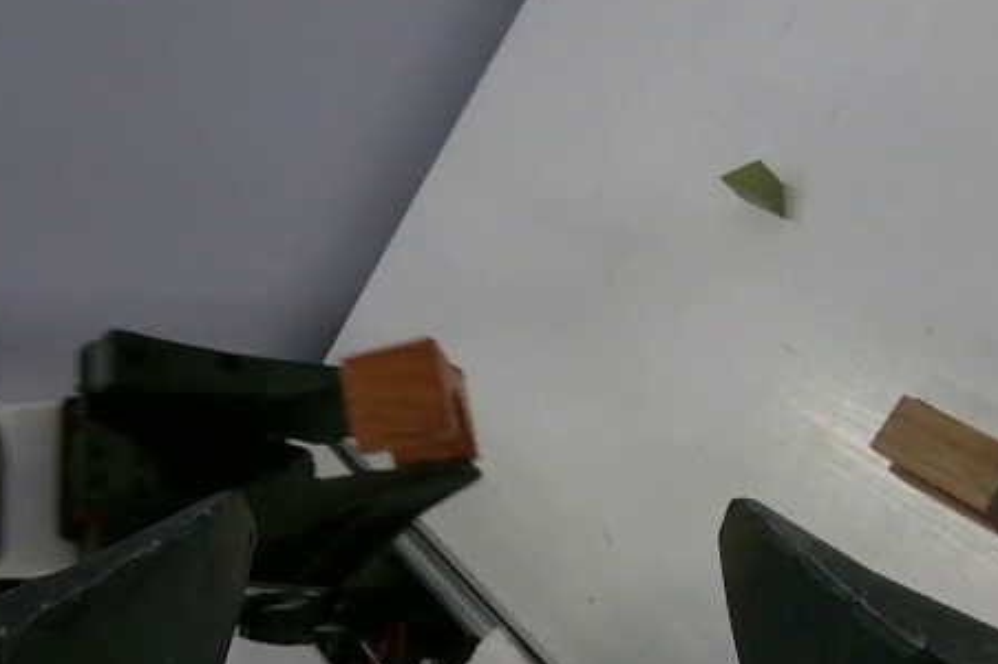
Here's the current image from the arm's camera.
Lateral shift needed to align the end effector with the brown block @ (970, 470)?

right 20.3 cm

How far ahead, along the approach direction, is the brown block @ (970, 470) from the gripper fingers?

14.0 cm

